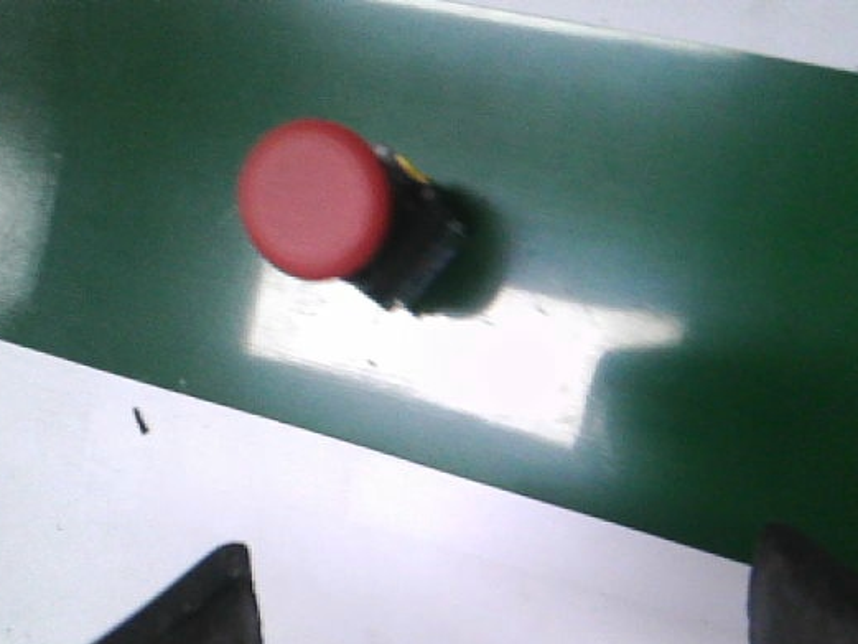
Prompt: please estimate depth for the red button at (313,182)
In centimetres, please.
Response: ~16.9 centimetres

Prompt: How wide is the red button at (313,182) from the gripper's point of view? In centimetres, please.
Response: ~3.2 centimetres

